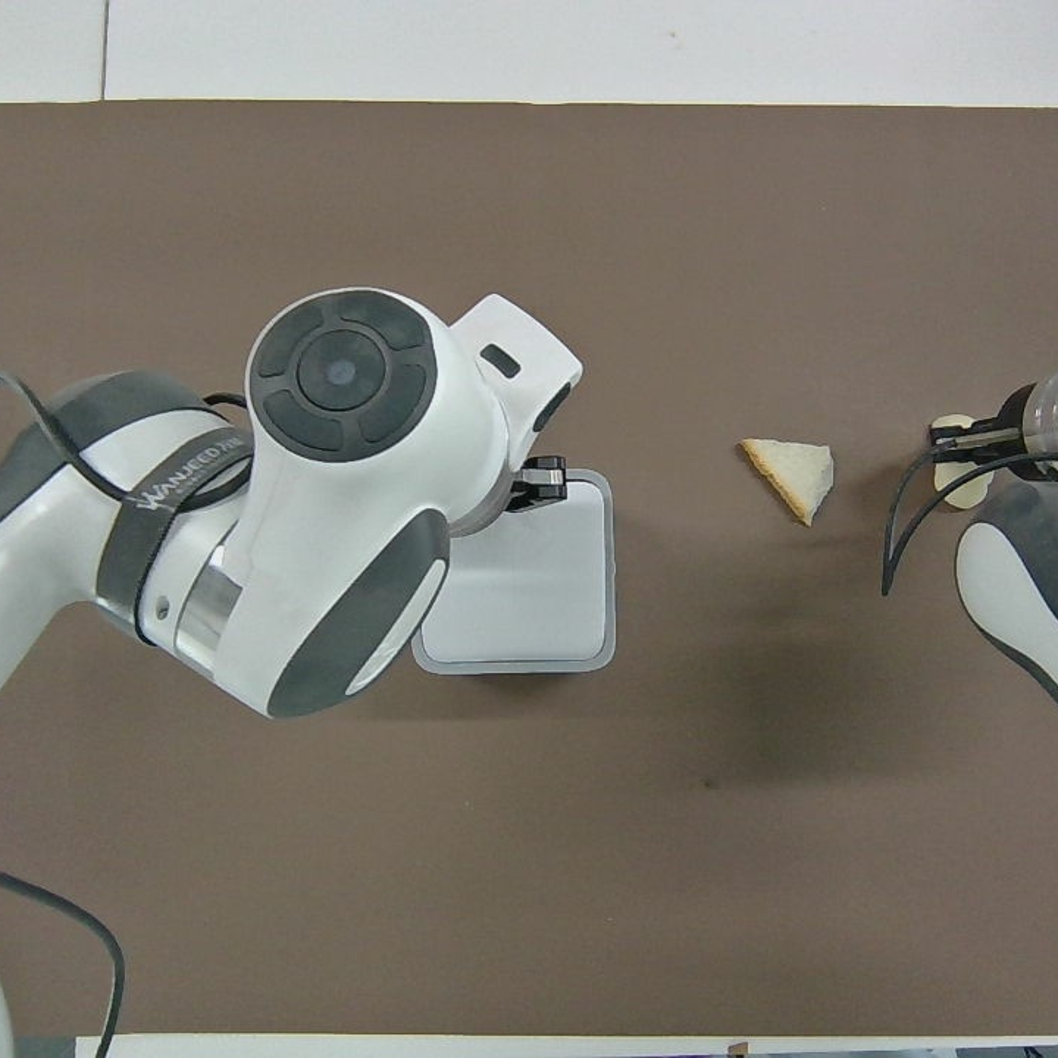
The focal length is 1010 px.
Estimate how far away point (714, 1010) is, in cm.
81.5
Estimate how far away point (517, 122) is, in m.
0.894
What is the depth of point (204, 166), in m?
0.892
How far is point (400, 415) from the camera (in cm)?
36.1
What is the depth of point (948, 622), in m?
0.847
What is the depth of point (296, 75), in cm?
90.7
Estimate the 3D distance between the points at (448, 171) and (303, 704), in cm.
61.9
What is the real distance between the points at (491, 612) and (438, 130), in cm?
44.7
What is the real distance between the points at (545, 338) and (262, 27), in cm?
59.4
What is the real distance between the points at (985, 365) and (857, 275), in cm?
13.5
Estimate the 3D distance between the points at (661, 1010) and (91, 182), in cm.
85.4
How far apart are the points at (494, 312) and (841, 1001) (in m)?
0.638
